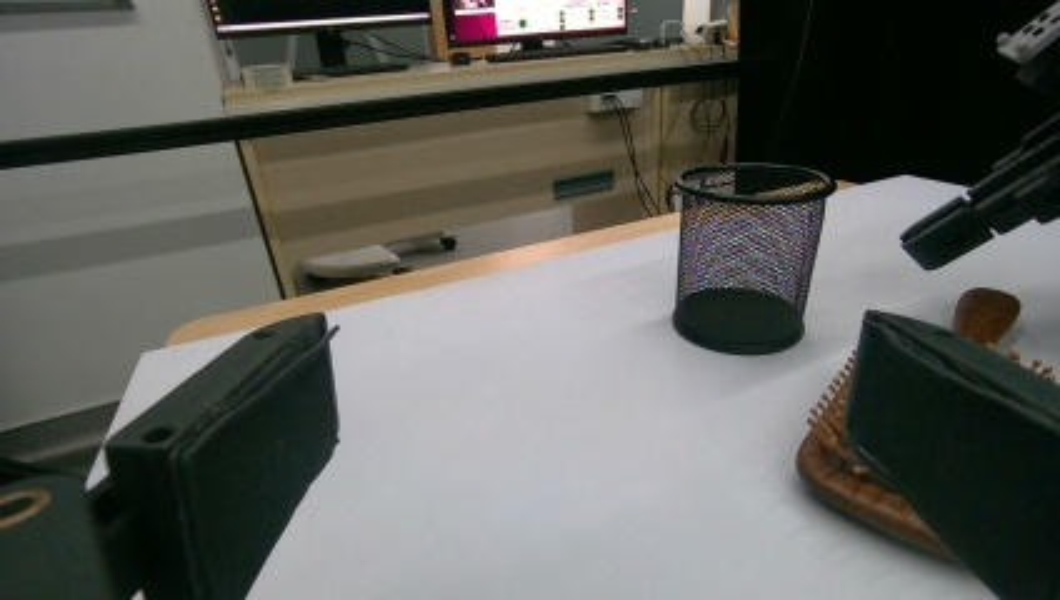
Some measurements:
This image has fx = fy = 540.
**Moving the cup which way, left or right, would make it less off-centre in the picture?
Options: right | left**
left

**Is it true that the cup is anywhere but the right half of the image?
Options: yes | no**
no

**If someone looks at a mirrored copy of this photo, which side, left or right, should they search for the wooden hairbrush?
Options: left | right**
left

